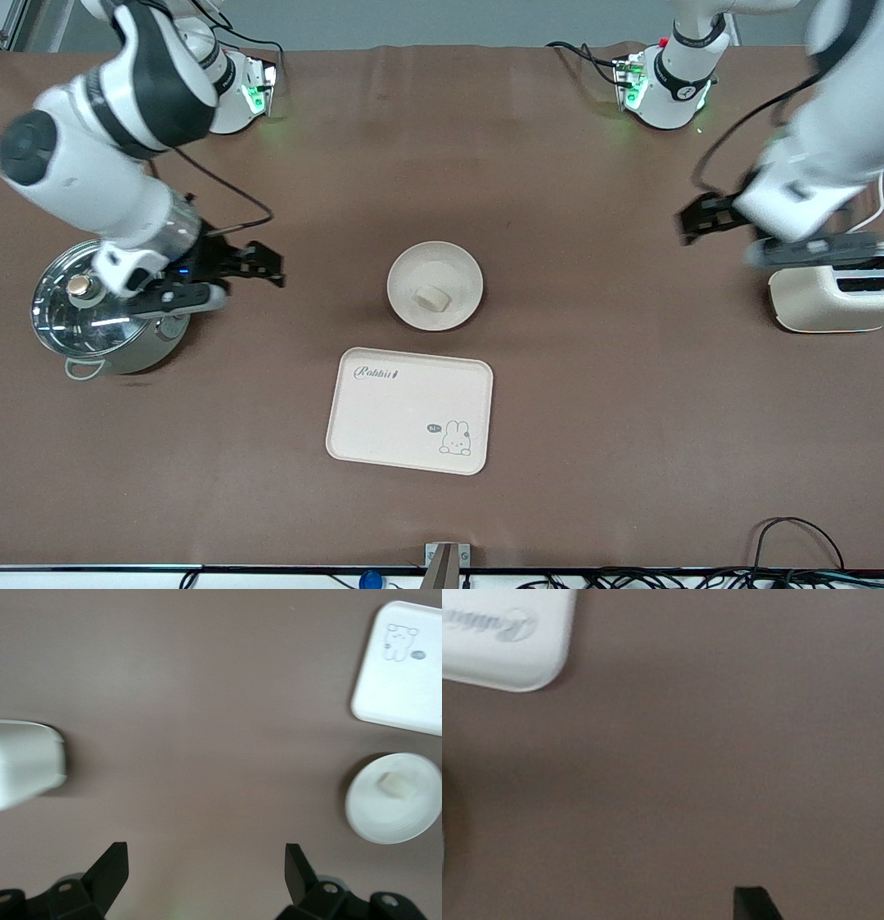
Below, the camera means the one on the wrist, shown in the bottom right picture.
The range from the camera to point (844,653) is 17 in.
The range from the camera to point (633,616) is 18 in.
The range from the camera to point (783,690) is 18 in.
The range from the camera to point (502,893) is 20 in.
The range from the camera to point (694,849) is 19 in.
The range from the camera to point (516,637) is 18 in.
